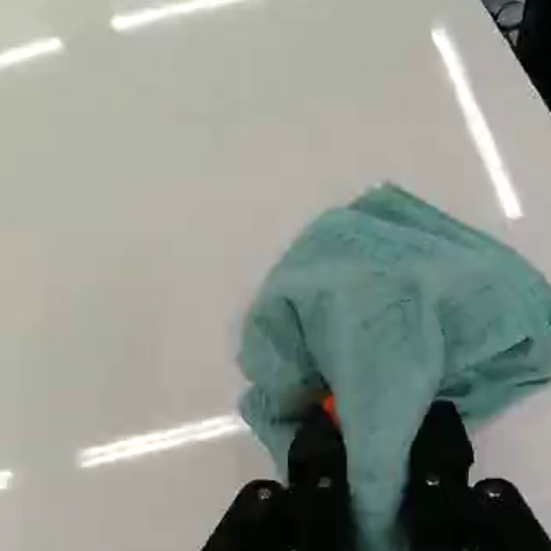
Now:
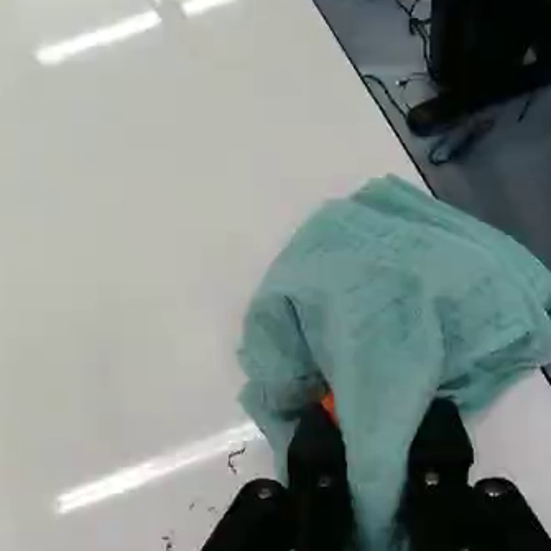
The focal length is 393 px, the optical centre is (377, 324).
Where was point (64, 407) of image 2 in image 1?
[223, 390]
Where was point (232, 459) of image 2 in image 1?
hidden
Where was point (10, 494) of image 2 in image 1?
[165, 472]
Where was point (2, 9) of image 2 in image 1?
out of view
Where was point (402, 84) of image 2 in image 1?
hidden
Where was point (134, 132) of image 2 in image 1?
[292, 116]
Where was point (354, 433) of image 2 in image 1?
moved
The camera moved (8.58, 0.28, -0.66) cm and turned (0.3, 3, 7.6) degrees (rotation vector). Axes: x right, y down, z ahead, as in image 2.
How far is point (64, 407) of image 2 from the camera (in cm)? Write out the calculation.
Same point in image 1: (223, 390)
Lens distortion: small
Corrected for the turn = (223, 390) rotated by (-0.3, -3, -7.6) degrees = (209, 415)
Parallax in x = 209 - 64 = 145 px
Pixels from centre = 209 - 377 = -168 px
Depth = (focal length · move right - pixels from centre · move ahead) / parallax = (393 · 8.58 - (-168) · (-0.66)) / 145 = (3371.94 - 110.88) / 145 = 3261.06 / 145 = 22.5 cm
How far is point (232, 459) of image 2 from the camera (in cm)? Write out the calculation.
Same point in image 1: hidden, so can't triangulate
Depth by eye ≈ 20.5 cm
